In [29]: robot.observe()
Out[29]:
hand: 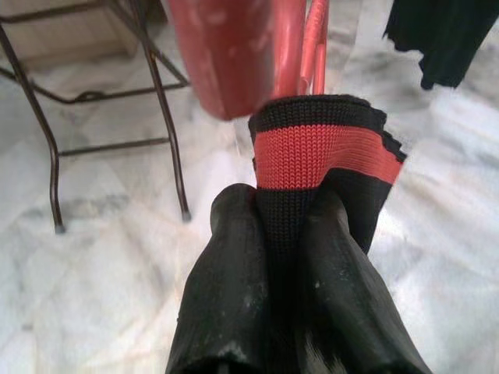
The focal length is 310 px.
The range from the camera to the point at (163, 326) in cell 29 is 75 cm.
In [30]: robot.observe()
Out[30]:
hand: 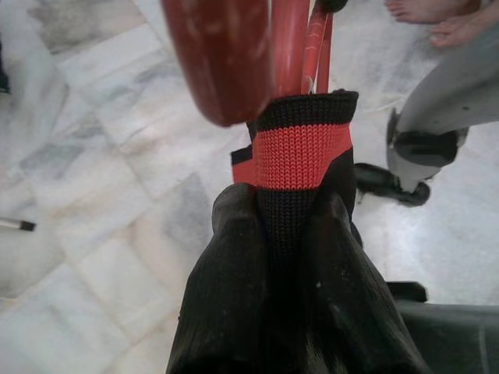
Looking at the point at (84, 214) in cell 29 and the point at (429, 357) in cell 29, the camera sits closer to the point at (429, 357) in cell 29.
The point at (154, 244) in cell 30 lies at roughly 79 cm from the camera.
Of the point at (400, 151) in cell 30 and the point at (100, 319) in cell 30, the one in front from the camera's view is the point at (400, 151) in cell 30.
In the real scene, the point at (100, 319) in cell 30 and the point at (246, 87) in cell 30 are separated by 86 cm, point to point.
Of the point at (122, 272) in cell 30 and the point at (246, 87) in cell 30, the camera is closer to the point at (246, 87) in cell 30.
